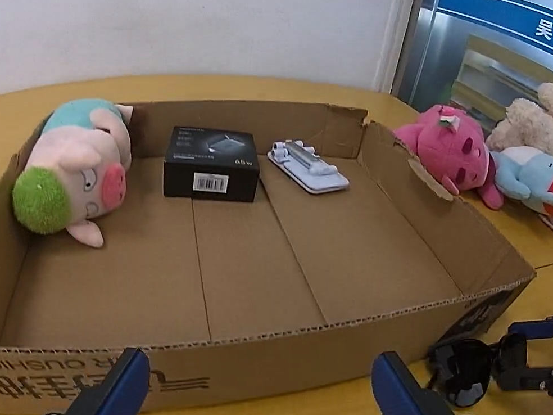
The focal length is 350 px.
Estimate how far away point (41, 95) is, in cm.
63.0
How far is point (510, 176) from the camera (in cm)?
43.7
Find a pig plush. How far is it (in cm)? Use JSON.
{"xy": [72, 175], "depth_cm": 24.6}
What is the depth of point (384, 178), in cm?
42.4
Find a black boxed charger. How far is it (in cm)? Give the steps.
Position in the image: (211, 164)
Endpoints: (164, 161), (259, 168)
Apparent span = √((259 - 164)² + (168 - 161)²) = 95 px
Real span ≈ 9.6 cm
Distance = focal length × real span / apparent span = 350 × 9.6 / 95 = 35.4 cm
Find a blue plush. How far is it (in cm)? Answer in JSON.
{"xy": [539, 178], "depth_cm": 39.3}
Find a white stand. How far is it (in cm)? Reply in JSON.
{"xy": [308, 164], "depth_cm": 40.4}
